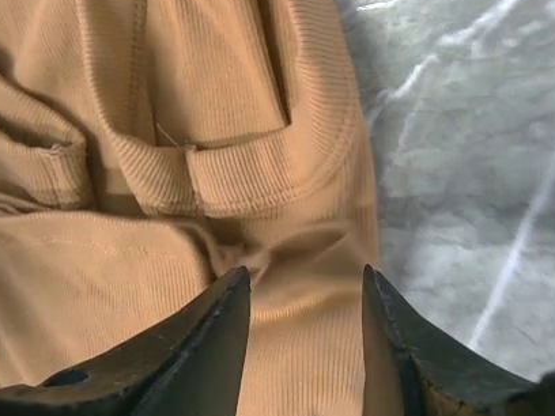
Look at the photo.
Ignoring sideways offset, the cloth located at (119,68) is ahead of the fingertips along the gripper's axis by 68 millimetres.
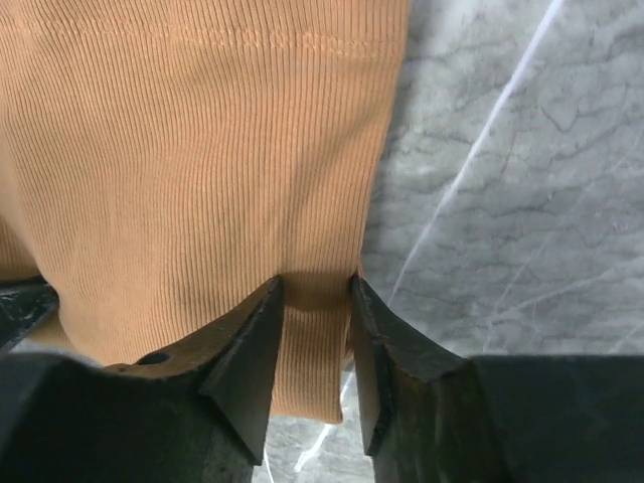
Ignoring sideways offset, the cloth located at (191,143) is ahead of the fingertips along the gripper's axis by 26 millimetres.
